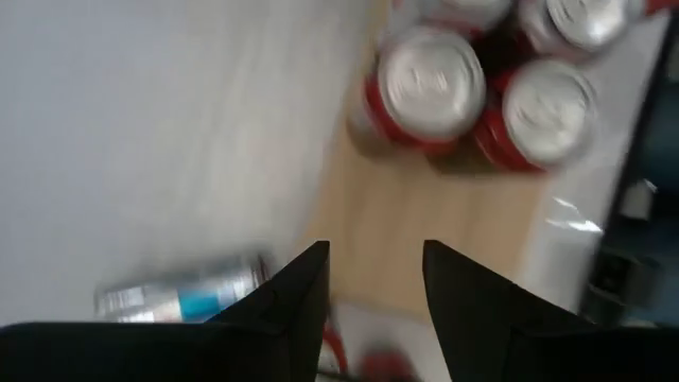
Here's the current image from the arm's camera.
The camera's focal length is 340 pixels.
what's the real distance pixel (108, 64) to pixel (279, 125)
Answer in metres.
0.17
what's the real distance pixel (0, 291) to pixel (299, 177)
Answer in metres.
0.29
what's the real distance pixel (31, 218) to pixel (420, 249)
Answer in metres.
0.36
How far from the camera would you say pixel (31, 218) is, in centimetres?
31
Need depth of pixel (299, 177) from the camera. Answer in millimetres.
333
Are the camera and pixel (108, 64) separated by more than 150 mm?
Yep.
